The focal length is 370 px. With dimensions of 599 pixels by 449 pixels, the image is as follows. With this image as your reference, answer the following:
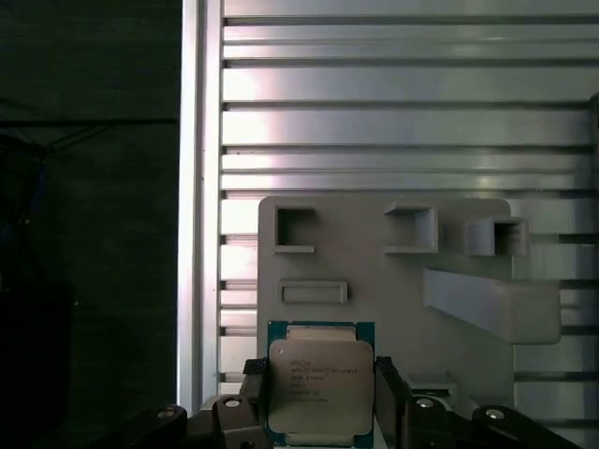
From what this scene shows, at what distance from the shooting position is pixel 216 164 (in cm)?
33.0

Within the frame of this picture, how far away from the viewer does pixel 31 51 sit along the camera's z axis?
4.022 ft

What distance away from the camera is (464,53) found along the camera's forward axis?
33.3cm

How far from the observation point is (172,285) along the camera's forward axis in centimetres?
115.3

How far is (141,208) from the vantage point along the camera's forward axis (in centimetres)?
117.1

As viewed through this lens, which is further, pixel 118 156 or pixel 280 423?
pixel 118 156

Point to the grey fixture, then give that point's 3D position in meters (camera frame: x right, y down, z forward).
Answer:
[375,272], at (0.067, 0.038, 0.317)

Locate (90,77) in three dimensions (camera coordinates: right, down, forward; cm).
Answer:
(-68.4, -50.0, 121.3)

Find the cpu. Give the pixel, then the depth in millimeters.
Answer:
[320, 383], 150 millimeters

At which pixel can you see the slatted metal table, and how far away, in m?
(375, 122), 0.331 m

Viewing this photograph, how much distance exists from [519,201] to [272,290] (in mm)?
231

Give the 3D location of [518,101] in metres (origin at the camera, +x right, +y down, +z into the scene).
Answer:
(0.198, -0.114, 0.330)

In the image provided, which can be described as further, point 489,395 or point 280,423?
point 489,395

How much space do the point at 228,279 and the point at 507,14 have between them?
347 mm

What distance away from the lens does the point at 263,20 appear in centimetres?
33.9

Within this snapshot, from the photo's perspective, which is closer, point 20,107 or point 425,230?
point 425,230

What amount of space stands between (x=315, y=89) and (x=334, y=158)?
0.065 metres

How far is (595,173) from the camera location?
0.316m

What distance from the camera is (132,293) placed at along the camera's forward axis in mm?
1154

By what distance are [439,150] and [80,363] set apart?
4.081ft
